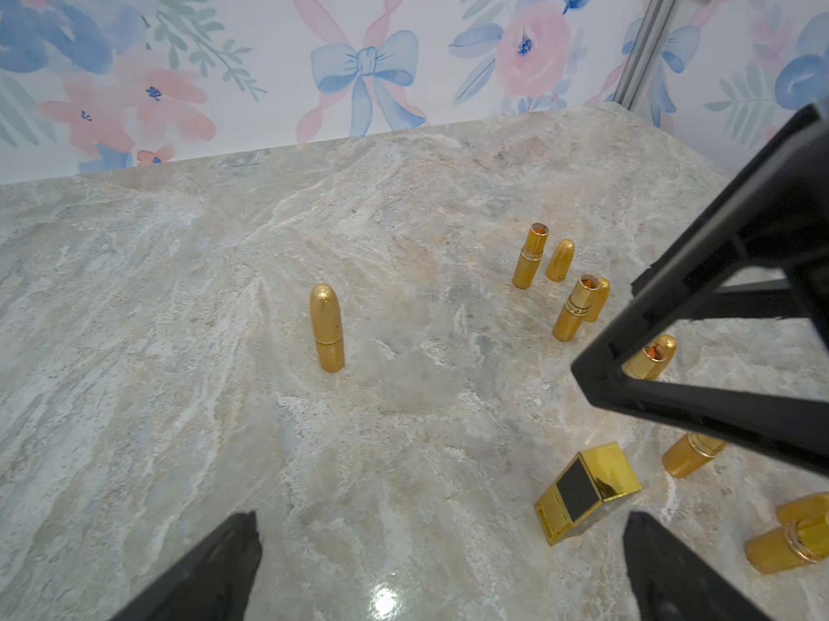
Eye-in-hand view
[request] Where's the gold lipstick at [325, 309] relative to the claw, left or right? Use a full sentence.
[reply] The side of the gripper that the gold lipstick at [325, 309] is on is the left.
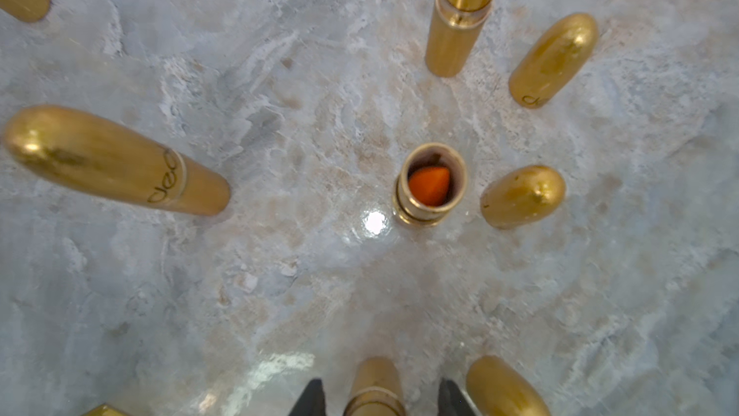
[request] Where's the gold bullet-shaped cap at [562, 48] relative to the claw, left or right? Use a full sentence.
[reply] The side of the gripper that the gold bullet-shaped cap at [562, 48] is on is the right.
